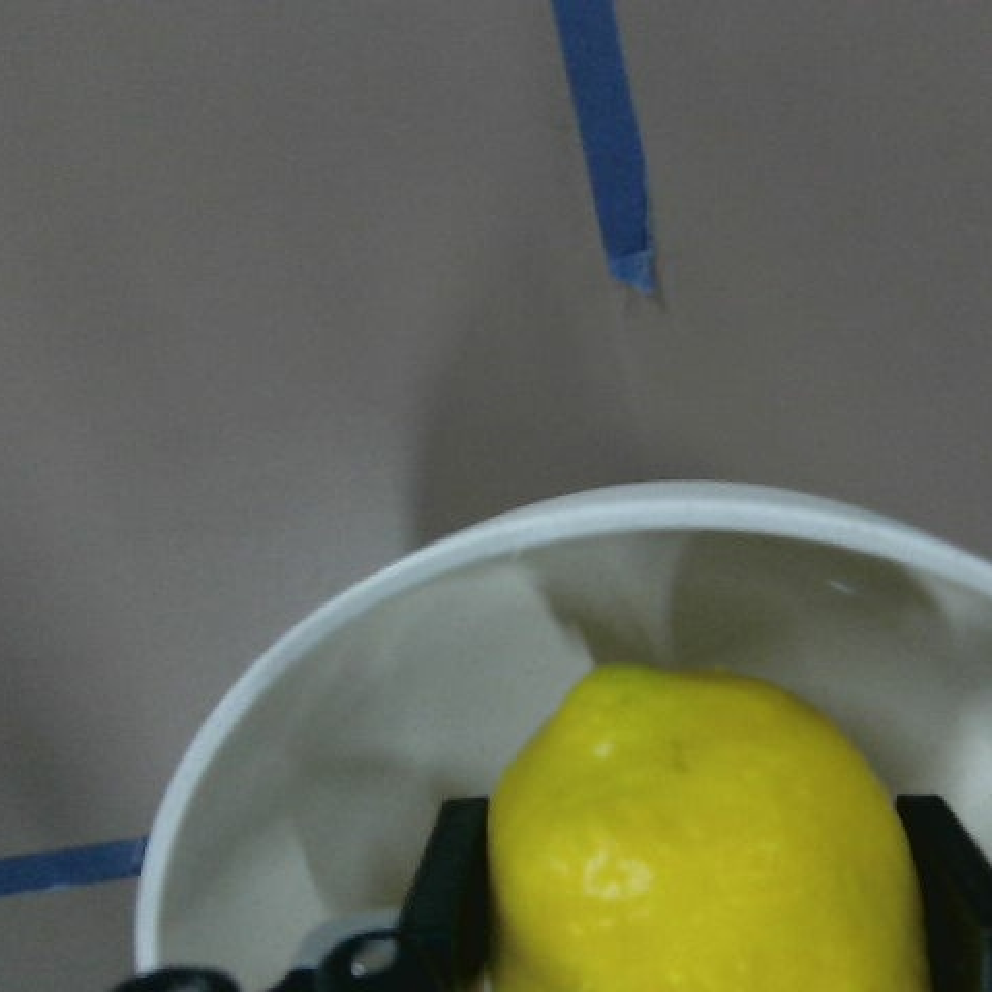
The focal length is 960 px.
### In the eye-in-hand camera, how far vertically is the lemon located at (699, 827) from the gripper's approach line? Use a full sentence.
Viewed through the wrist-mounted camera, the lemon located at (699, 827) is displaced vertically from the gripper's boresight by 1.5 cm up.

